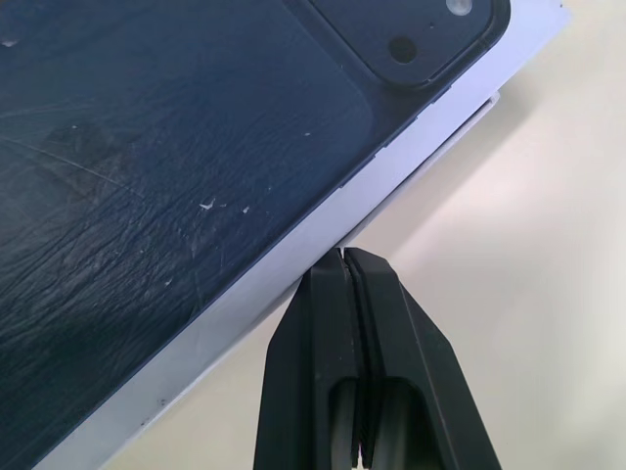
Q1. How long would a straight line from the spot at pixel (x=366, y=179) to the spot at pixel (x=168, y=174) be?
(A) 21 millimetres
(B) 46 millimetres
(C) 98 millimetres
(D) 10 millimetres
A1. B

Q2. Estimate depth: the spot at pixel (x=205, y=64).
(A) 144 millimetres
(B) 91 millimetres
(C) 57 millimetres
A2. B

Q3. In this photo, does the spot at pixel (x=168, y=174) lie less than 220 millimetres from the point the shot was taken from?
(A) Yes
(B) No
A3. A

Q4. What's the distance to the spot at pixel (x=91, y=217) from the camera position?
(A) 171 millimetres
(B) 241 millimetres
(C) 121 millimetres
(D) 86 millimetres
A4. D

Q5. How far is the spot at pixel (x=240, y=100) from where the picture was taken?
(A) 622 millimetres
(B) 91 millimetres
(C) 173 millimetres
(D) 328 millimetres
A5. B

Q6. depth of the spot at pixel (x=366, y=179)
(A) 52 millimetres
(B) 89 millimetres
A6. B

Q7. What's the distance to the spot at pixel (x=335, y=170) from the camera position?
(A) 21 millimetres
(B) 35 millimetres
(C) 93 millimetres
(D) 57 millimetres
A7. C

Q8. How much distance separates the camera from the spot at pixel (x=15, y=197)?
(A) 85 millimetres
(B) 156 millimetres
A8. A

